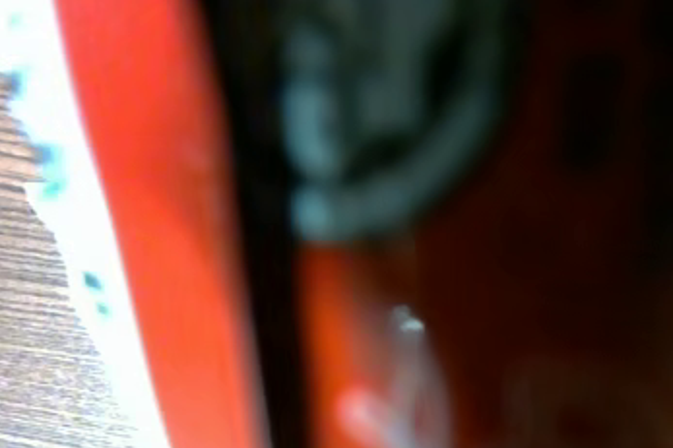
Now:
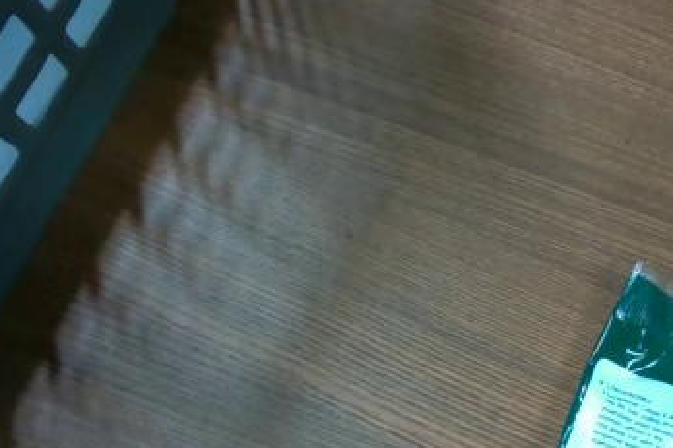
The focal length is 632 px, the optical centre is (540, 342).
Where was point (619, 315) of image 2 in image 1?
out of view
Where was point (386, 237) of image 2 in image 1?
out of view
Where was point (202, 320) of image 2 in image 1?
out of view
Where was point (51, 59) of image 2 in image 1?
out of view
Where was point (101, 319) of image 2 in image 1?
out of view
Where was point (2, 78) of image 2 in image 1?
out of view
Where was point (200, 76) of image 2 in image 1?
out of view
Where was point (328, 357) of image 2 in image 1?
out of view
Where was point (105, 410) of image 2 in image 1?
out of view
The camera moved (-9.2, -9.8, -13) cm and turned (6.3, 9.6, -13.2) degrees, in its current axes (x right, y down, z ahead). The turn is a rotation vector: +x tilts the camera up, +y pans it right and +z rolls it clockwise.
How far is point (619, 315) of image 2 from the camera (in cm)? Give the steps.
Match in image 1: out of view, so can't triangulate
Depth ≈ 28.3 cm
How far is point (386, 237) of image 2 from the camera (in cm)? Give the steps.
Match in image 1: out of view, so can't triangulate
Depth ≈ 29.3 cm
